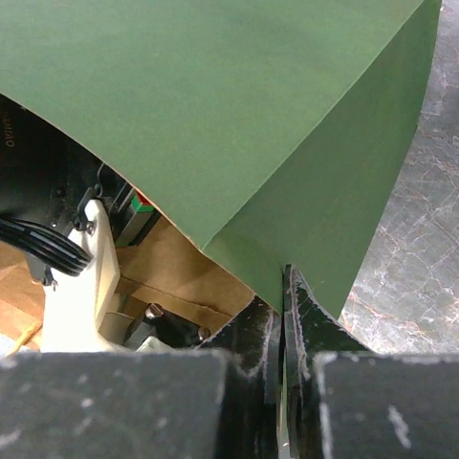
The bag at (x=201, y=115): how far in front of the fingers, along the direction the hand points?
Approx. 1.1in.
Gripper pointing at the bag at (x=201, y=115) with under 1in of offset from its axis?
No.
